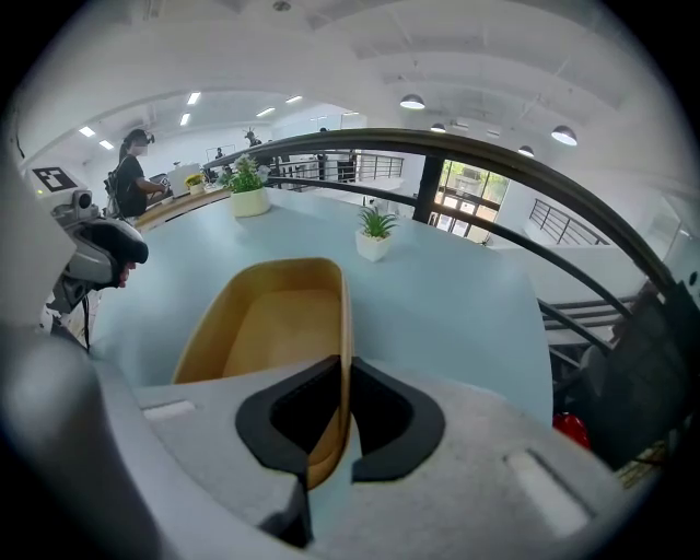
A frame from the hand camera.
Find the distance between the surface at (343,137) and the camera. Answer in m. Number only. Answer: 0.520
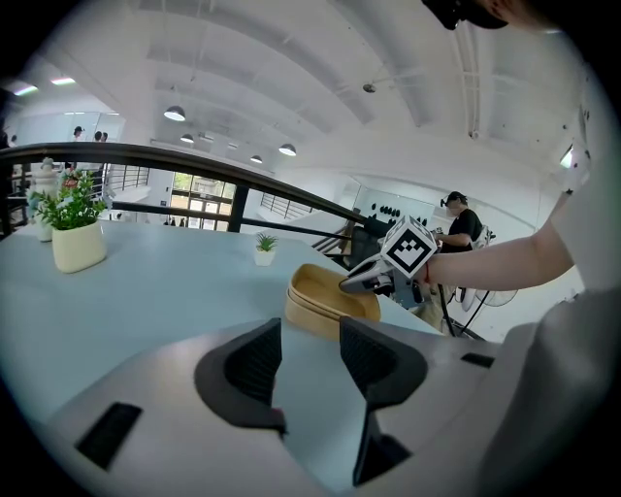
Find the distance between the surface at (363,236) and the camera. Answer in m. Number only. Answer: 1.250
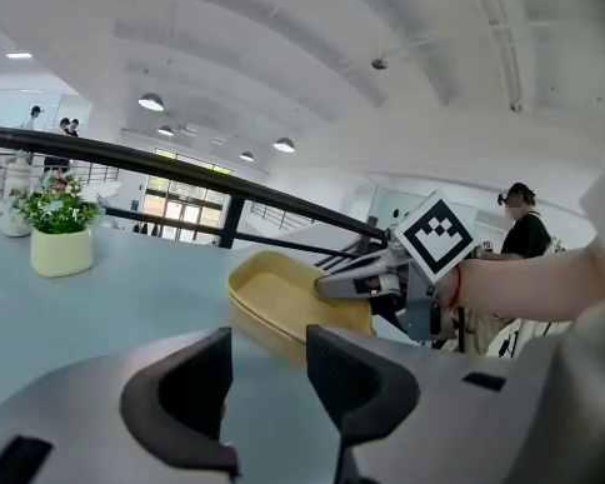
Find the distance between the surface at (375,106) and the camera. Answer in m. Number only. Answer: 3.528
